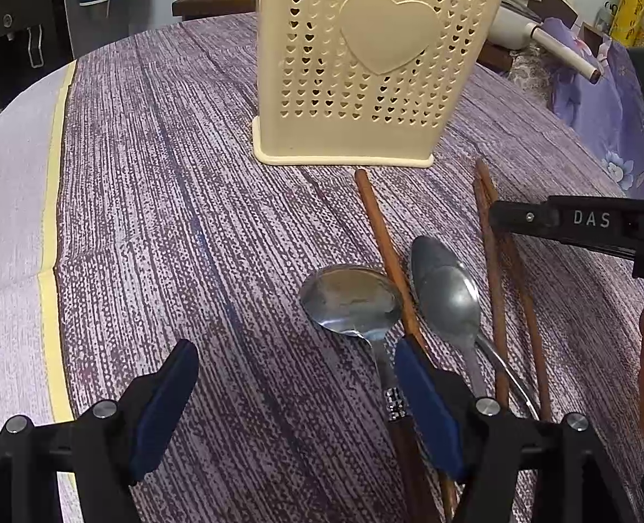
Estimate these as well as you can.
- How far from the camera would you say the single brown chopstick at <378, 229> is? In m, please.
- The single brown chopstick at <378, 229> sits about 0.189 m away.
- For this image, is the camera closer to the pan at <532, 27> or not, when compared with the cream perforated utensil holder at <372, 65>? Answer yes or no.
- no
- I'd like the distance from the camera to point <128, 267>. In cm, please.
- Roughly 15.3 cm from the viewpoint.
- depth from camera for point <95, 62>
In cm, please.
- Roughly 29.7 cm from the viewpoint.
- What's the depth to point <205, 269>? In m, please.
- 0.160 m.
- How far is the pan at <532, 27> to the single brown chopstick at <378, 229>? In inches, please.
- About 29.1 in apart.
